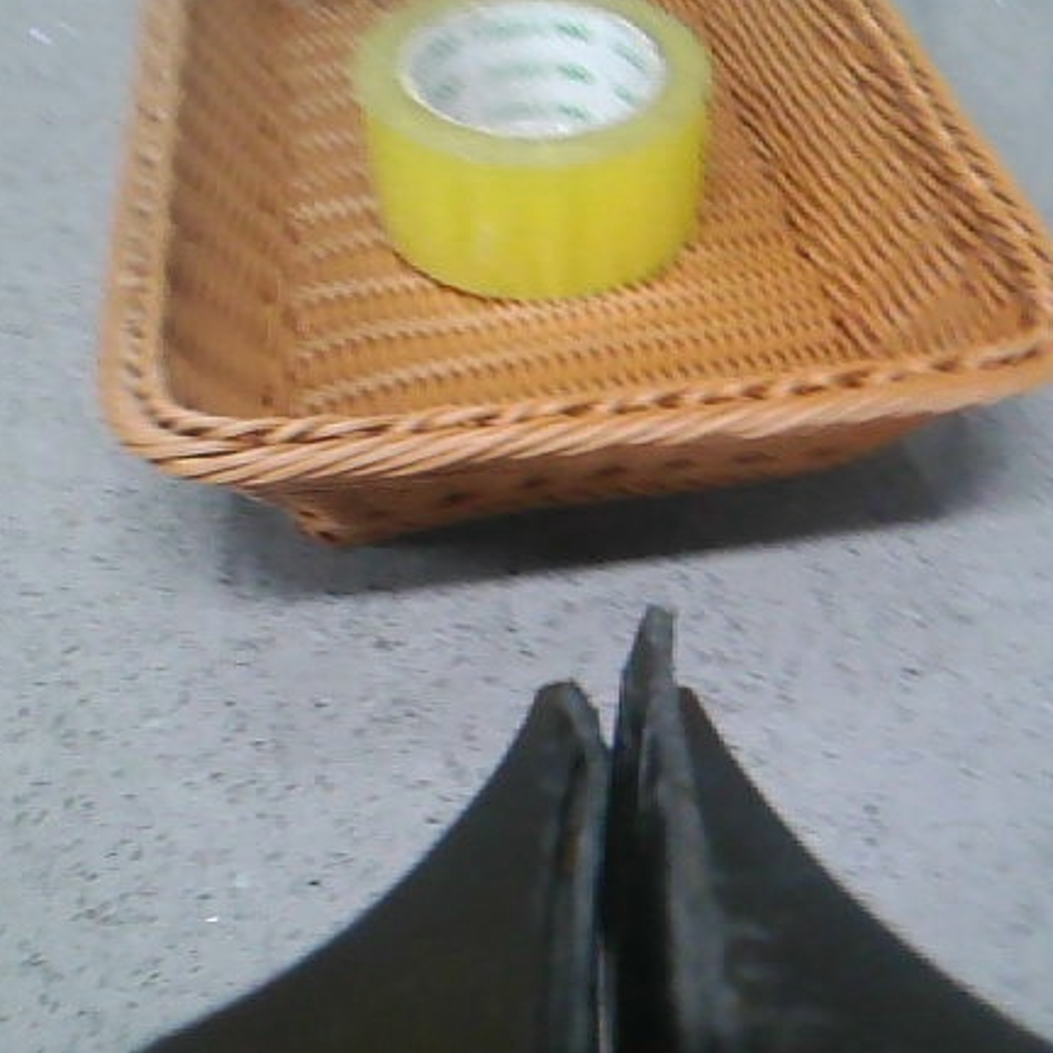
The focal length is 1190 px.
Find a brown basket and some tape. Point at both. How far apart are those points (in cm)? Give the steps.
Brown basket: at (866, 286), depth: about 37.3 cm
Tape: at (537, 108), depth: about 40.9 cm
Difference across the image: about 12.5 cm
Depth difference = 40.9 - 37.3 = 3.6 cm
Total distance = sqrt(difference across the image^2 + depth difference^2) = sqrt(12.5^2 + 3.6^2) = 13.0 cm
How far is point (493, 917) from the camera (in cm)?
7.3
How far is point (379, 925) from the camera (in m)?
0.07
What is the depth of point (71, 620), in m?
0.31
